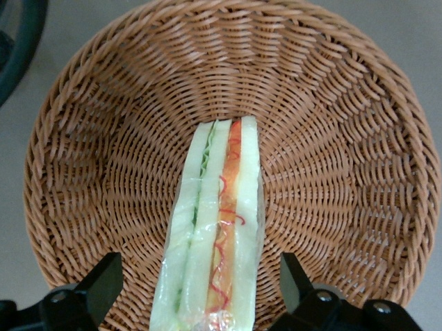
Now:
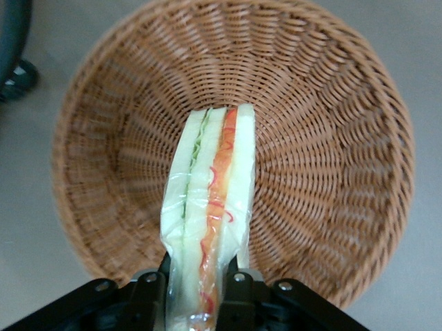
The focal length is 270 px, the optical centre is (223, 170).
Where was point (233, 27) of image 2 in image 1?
[261, 39]
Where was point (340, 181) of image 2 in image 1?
[349, 221]
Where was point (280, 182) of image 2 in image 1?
[287, 214]
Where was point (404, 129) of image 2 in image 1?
[433, 181]
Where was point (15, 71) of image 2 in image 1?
out of view
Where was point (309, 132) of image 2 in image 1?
[325, 165]
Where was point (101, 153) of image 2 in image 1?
[86, 158]
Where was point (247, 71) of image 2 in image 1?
[268, 88]
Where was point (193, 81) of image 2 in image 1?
[205, 91]
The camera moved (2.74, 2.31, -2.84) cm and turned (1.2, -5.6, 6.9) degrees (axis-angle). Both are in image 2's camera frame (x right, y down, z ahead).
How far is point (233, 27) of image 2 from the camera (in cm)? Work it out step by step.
Same point in image 1: (261, 39)
Lens distortion: small
Without the rotation = (261, 39) rotated by (-1.2, 5.6, -6.9) degrees = (272, 39)
Disparity in x = 272 - 233 = 39 px
Pixels from centre = 272 - 223 = 49 px
Depth = (focal length · move right - pixels from centre · move ahead) / disparity = (270 · 2.74 - 49 · (-2.84)) / 39 = (739.8 - (-139.16)) / 39 = 878.96 / 39 = 22.5 cm
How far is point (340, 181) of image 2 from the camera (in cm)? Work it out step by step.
Same point in image 1: (349, 221)
Lens distortion: small
Without the rotation = (349, 221) rotated by (-1.2, 5.6, -6.9) degrees = (389, 212)
Disparity in x = 389 - 340 = 49 px
Pixels from centre = 389 - 223 = 166 px
Depth = (focal length · move right - pixels from centre · move ahead) / disparity = (270 · 2.74 - 166 · (-2.84)) / 49 = (739.8 - (-471.44)) / 49 = 1211.24 / 49 = 24.7 cm
